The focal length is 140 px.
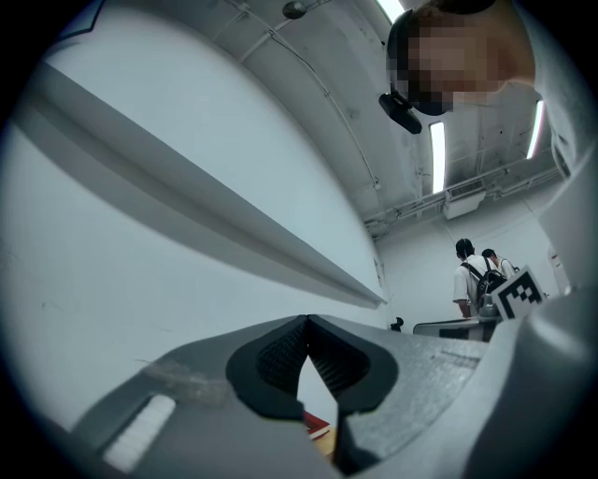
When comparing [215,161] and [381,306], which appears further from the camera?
[381,306]

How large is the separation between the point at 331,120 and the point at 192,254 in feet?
6.175

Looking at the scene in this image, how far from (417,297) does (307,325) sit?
3.212 metres

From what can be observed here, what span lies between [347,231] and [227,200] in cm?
109.7

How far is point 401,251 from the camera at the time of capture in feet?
9.045

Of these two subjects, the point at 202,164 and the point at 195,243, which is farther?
the point at 195,243

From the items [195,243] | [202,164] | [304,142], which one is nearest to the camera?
[202,164]

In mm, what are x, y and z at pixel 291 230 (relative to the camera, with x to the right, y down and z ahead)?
(-41, -46, 543)

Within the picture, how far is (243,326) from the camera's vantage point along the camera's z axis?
1.361 feet

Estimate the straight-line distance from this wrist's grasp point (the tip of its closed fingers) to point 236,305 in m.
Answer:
0.420

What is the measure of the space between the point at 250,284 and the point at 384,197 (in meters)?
2.806

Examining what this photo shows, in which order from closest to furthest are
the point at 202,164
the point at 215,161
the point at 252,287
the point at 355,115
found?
the point at 202,164 < the point at 215,161 < the point at 252,287 < the point at 355,115

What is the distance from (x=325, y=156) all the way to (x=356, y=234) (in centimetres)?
111.9

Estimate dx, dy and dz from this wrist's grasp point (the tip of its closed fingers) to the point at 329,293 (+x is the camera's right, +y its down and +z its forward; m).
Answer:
(0.183, 0.308, 0.850)

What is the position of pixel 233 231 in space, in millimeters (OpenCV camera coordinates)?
(-263, -42, 502)

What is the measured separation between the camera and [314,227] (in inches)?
28.55

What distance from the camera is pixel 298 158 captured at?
0.912 meters

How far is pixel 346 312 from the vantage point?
109.7 centimetres

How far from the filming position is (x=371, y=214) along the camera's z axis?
2570 mm

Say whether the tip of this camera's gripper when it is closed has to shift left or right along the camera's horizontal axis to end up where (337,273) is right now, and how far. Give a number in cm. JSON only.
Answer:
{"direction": "right", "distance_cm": 23.2}

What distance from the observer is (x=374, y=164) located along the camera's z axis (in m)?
1.914

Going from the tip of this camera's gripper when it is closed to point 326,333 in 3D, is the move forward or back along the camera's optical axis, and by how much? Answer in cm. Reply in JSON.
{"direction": "back", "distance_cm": 3.0}

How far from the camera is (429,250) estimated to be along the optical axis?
236.9cm

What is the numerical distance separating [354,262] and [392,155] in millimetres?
1883

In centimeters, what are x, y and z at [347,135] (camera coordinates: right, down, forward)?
(55.4, -133.6, 146.1)

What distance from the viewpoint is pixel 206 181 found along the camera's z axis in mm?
329

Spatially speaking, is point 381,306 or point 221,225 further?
point 381,306
